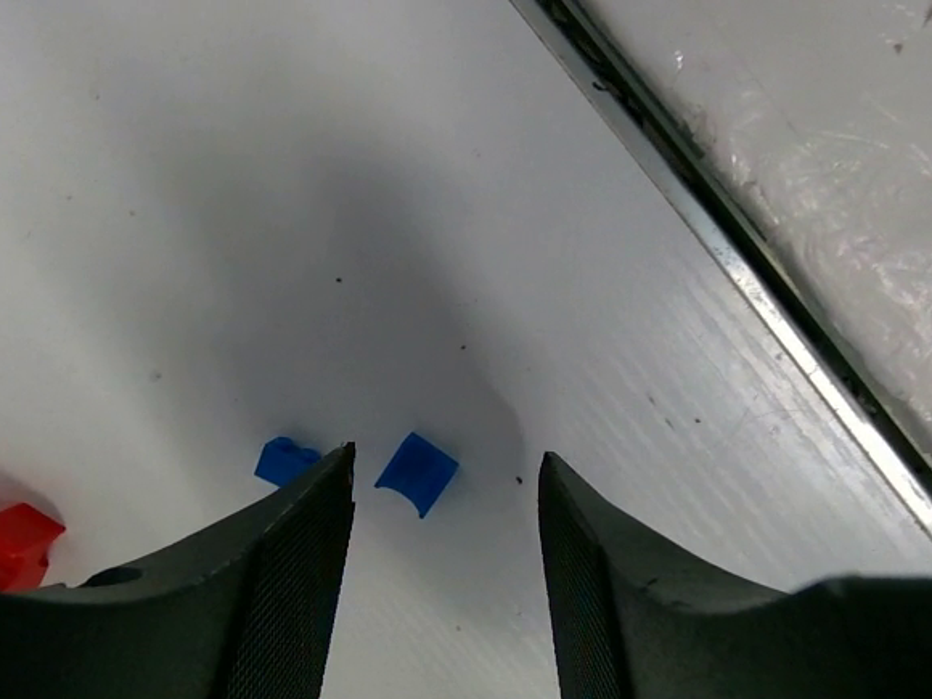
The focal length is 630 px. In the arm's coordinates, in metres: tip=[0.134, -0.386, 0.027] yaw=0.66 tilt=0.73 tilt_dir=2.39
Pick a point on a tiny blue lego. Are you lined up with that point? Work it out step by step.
Tiny blue lego: pixel (418, 473)
Where the gripper would land if lowered vertically: (458, 443)
Gap right in the picture ≈ -0.010 m
Gap up in the picture ≈ -0.008 m
Picture right, in the arm's axes = (cos(yaw), sin(yaw)) = (cos(0.66), sin(0.66)) = (0.790, 0.613)
Picture up, in the arm's axes = (-sin(yaw), cos(yaw)) = (-0.613, 0.790)
Move = gap right * picture right + gap up * picture up = -0.010 * (0.790, 0.613) + (-0.008) * (-0.613, 0.790) = (-0.003, -0.012) m
New position = tip + move = (0.134, -0.386) + (-0.003, -0.012) = (0.131, -0.398) m
Distance to move = sqrt((-0.003)^2 + (-0.012)^2) = 0.012 m
Lined up (within 0.02 m)? 0.012 < 0.02, so yes
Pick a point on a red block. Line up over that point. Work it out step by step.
Red block: pixel (0, 547)
Where the gripper would land if lowered vertically: (458, 443)
Gap right in the picture ≈ -0.127 m
Gap up in the picture ≈ -0.032 m
Picture right, in the arm's axes = (cos(yaw), sin(yaw)) = (cos(0.66), sin(0.66)) = (0.790, 0.613)
Picture up, in the arm's axes = (-sin(yaw), cos(yaw)) = (-0.613, 0.790)
Move = gap right * picture right + gap up * picture up = -0.127 * (0.790, 0.613) + (-0.032) * (-0.613, 0.790) = (-0.081, -0.103) m
New position = tip + move = (0.134, -0.386) + (-0.081, -0.103) = (0.053, -0.489) m
Distance to move = sqrt((-0.081)^2 + (-0.103)^2) = 0.131 m
Lined up before the move (within 0.02 m)? 0.131 >= 0.02, so no
